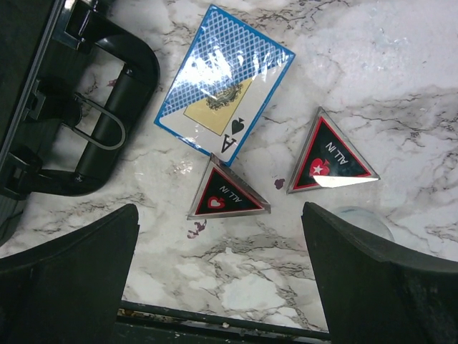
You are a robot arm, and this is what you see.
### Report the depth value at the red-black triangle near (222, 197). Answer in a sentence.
I'd say 8.6 in.

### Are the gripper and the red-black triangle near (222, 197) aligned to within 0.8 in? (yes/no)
No.

